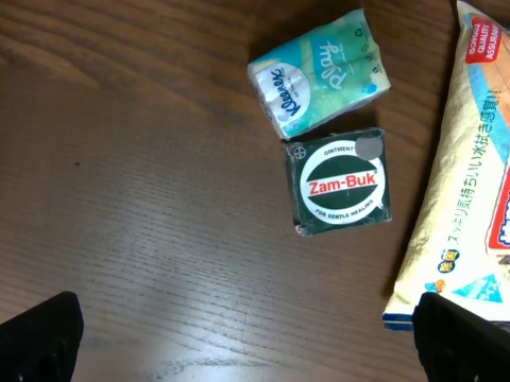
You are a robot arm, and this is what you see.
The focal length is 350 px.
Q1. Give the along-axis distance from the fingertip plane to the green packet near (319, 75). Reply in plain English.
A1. Close to 14.2 cm.

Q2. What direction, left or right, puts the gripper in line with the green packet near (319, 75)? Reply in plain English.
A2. The answer is right.

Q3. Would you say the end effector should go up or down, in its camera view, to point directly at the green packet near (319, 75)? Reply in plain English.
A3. Needs to go up.

